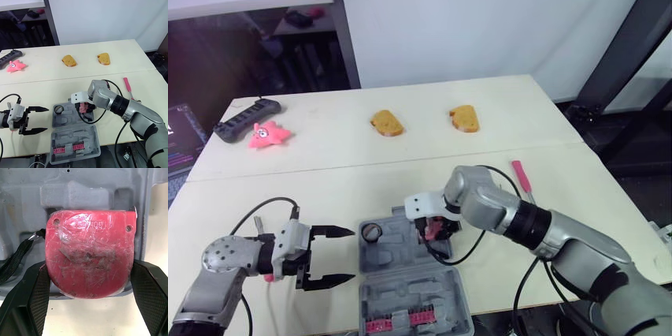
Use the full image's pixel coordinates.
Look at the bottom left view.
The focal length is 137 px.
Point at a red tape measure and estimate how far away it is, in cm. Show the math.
Position in the image: (89, 252)
Edge pixels: (45, 252), (134, 255)
Size in pixels = sqrt((134 - 45)**2 + (255 - 252)**2) = 89 px
Actual size ~ 5.7 cm
Depth = focal length * actual size / size in pixels = 137 * 5.7 / 89 = 8.8 cm
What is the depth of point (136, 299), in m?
0.091
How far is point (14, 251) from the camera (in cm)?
10.8
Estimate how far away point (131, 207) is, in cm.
9.9
